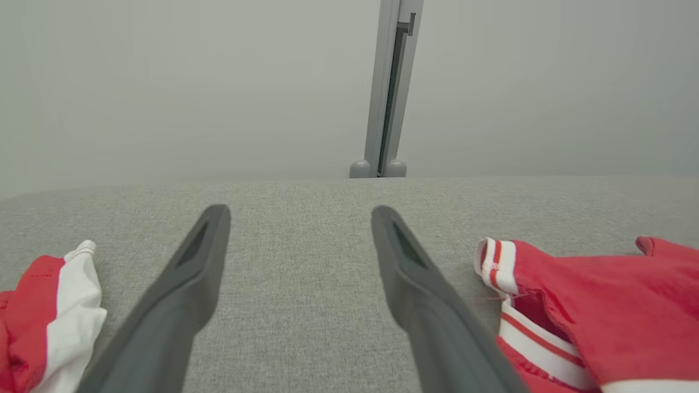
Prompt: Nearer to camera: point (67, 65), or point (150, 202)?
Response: point (150, 202)

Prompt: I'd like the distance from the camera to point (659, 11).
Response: approx. 650 millimeters

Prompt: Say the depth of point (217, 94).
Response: approx. 624 millimeters

